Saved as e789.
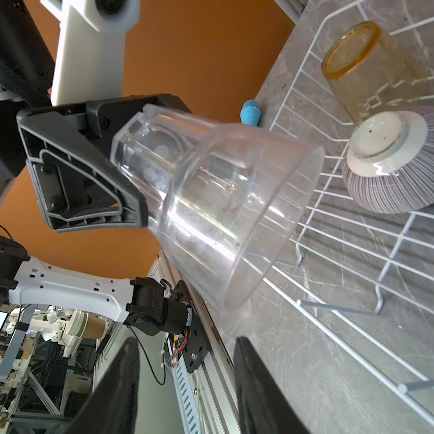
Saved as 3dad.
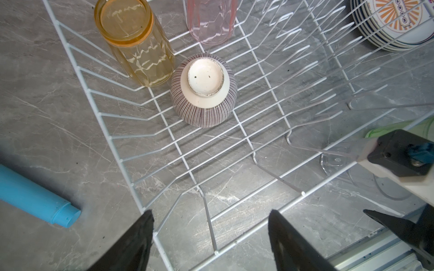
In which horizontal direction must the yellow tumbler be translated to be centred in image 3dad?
right
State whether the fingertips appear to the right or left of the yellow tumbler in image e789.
left
